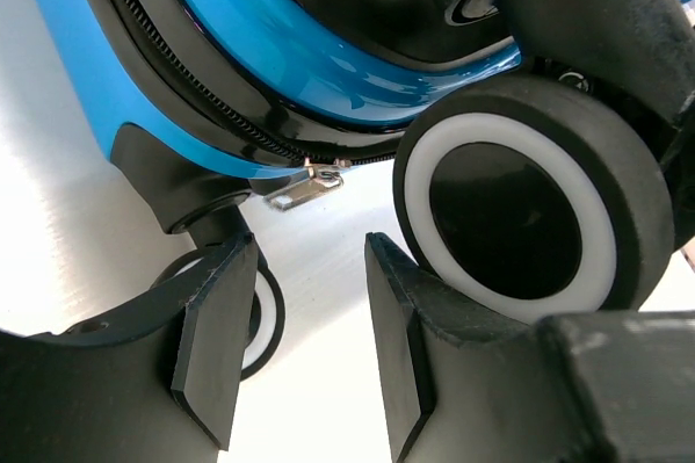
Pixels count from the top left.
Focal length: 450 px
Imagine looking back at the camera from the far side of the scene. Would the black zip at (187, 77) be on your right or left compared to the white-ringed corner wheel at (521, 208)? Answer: right
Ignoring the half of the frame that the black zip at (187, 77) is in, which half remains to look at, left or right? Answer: right
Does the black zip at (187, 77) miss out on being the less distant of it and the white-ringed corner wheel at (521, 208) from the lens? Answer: yes
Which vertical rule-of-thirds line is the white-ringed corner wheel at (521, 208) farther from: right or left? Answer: left
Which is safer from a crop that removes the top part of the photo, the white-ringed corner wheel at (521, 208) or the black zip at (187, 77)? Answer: the white-ringed corner wheel
